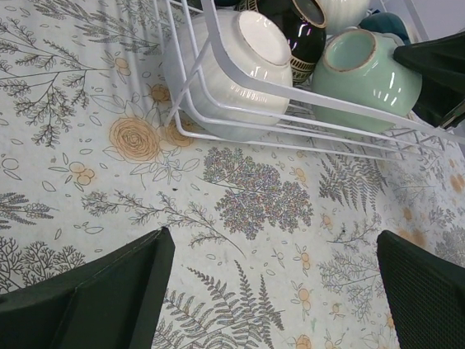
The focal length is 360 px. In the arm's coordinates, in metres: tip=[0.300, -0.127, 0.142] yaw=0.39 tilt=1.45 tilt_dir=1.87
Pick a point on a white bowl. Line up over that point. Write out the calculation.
White bowl: pixel (256, 47)
Going straight down, the gripper lands at: (149, 296)
Error right in the image ≈ 0.013 m
Error up in the image ≈ 0.171 m
Image right, in the arm's axes = (cos(yaw), sin(yaw)) = (cos(0.39), sin(0.39)) = (0.925, 0.380)
Image up, in the arm's axes = (-sin(yaw), cos(yaw)) = (-0.380, 0.925)
Move = error right × image right + error up × image up = 0.013 × (0.925, 0.380) + 0.171 × (-0.380, 0.925) = (-0.053, 0.163) m
Goal = tip + move = (0.300, -0.127) + (-0.053, 0.163) = (0.247, 0.036) m
Distance to move = √((-0.053)² + 0.163²) = 0.171 m
Lined up to begin with (within 0.02 m)? 0.171 ≥ 0.02, so no
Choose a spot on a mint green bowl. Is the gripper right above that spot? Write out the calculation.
Mint green bowl: pixel (361, 77)
Going straight down, the gripper lands at: (149, 296)
Error right in the image ≈ 0.128 m
Error up in the image ≈ 0.209 m
Image right, in the arm's axes = (cos(yaw), sin(yaw)) = (cos(0.39), sin(0.39)) = (0.925, 0.380)
Image up, in the arm's axes = (-sin(yaw), cos(yaw)) = (-0.380, 0.925)
Move = error right × image right + error up × image up = 0.128 × (0.925, 0.380) + 0.209 × (-0.380, 0.925) = (0.039, 0.242) m
Goal = tip + move = (0.300, -0.127) + (0.039, 0.242) = (0.339, 0.115) m
Distance to move = √(0.039² + 0.242²) = 0.245 m
Lined up (within 0.02 m)? 0.245 ≥ 0.02, so no
